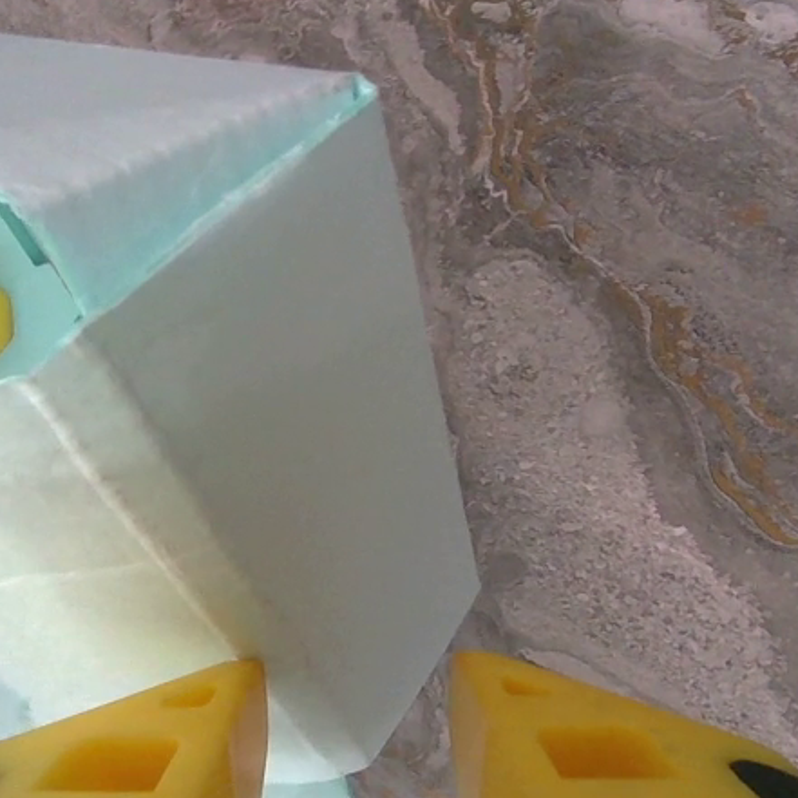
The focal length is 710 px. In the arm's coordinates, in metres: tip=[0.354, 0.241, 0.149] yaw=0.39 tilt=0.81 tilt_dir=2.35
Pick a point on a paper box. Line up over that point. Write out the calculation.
Paper box: at (196, 475)
Where the gripper would land: (437, 674)
Gap right in the image ~ -0.008 m
Gap up in the image ~ 0.025 m
Image right, in the arm's axes = (cos(yaw), sin(yaw)) = (cos(0.39), sin(0.39)) = (0.925, 0.380)
Image up, in the arm's axes = (-sin(yaw), cos(yaw)) = (-0.380, 0.925)
Move = gap right * image right + gap up * image up = -0.008 * (0.925, 0.380) + 0.025 * (-0.380, 0.925) = (-0.017, 0.020) m
Goal = tip + move = (0.354, 0.241) + (-0.017, 0.020) = (0.337, 0.261) m
Distance to move = sqrt((-0.017)**2 + 0.020**2) = 0.026 m
Lined up already (within 0.02 m)? 0.026 >= 0.02, so no
